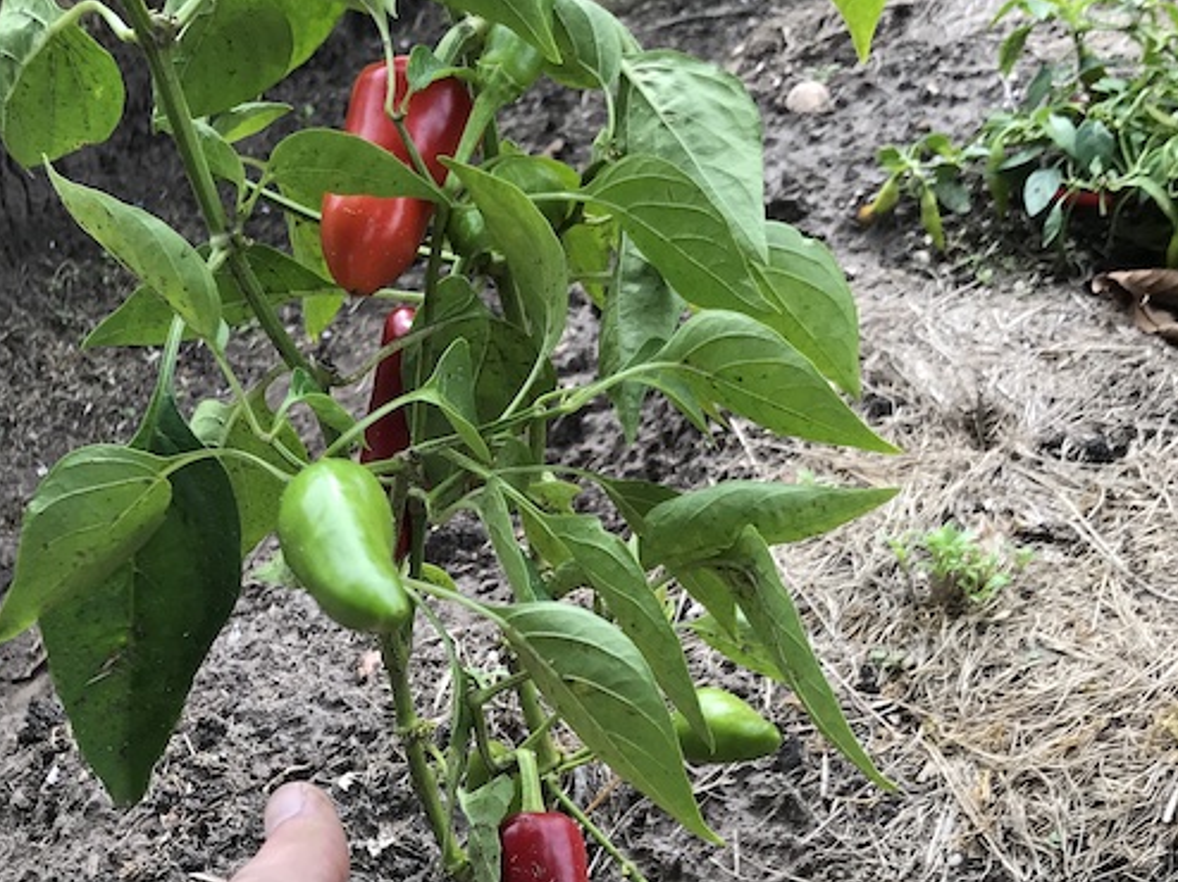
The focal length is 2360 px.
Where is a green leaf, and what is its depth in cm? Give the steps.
Position in the image: (151, 620)
Edge pixels: (103, 783), (199, 444)
Apparent size = √((199 - 103)² + (783 - 444)²) = 352 px
Real size ≈ 8.8 cm
Distance from the camera = focal length · real size / apparent size = 2360 · 8.8 / 352 = 59.0 cm
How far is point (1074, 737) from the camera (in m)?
0.887
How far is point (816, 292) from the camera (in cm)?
59.0
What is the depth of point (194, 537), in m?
0.586
